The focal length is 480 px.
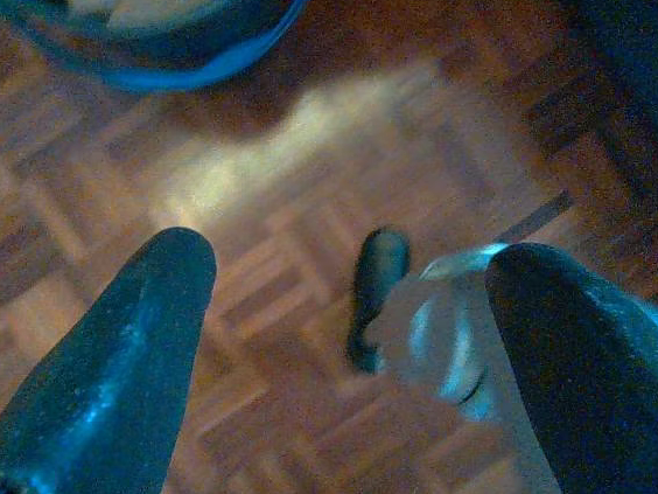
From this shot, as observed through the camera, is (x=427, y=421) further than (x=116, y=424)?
Yes

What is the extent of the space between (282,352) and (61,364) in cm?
61.6

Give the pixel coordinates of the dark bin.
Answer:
(166, 36)

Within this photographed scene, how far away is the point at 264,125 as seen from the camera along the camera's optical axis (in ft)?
2.077

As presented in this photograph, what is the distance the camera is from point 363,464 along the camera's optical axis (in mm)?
652

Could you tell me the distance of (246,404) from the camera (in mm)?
664

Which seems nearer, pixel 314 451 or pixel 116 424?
pixel 116 424

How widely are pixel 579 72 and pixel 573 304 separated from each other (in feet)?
2.159

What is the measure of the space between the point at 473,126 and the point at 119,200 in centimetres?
49.2

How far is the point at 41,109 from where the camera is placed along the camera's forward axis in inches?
25.09

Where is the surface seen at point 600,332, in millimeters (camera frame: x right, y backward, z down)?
(38, -68, 12)

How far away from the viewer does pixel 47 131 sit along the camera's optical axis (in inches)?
25.24

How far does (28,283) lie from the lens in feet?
2.158

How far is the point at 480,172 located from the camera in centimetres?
63.7

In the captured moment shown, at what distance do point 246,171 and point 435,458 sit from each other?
465 millimetres

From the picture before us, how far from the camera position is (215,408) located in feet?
2.186

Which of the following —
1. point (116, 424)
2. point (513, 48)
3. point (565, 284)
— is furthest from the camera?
point (513, 48)

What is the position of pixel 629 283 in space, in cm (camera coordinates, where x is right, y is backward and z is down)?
(40.6, -64.4, 4.9)
